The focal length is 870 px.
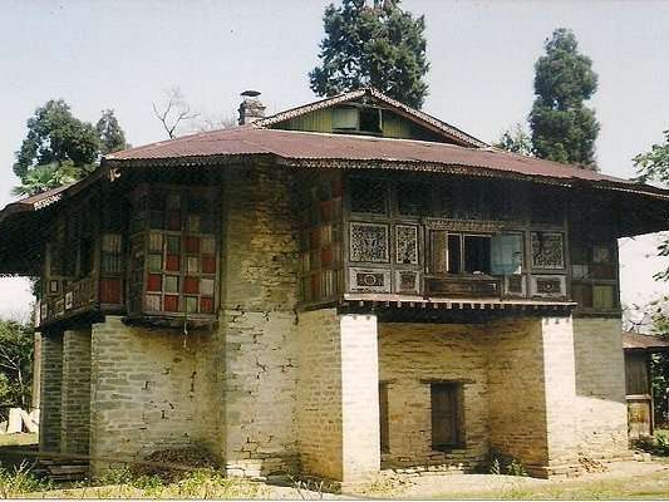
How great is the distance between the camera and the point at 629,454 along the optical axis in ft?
63.1

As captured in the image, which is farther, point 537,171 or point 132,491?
point 537,171

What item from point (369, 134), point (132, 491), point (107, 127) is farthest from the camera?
point (107, 127)

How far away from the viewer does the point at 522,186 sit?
17.4 m

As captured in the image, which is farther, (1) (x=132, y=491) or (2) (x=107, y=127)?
(2) (x=107, y=127)

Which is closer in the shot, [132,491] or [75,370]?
[132,491]

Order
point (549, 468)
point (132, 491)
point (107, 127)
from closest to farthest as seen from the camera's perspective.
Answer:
point (132, 491) → point (549, 468) → point (107, 127)

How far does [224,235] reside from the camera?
672 inches

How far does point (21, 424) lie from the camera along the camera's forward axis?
1272 inches

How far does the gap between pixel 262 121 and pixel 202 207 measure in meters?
3.29

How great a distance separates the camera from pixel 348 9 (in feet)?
114

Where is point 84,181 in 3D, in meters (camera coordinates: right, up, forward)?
(-4.53, 1.26, 15.68)

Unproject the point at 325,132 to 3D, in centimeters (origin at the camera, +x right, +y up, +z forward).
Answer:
(-20, 272, 1991)

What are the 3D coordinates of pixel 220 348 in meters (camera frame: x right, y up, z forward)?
(-2.23, -1.90, 16.92)

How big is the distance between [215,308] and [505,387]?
20.7ft

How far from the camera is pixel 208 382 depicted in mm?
17538

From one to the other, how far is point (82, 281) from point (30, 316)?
83.5 ft

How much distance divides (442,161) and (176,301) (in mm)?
5689

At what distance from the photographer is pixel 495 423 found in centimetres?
1843

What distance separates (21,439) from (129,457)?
13.3 metres

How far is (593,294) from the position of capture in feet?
63.6

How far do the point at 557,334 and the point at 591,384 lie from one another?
2486 mm

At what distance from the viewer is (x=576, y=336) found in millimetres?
19107
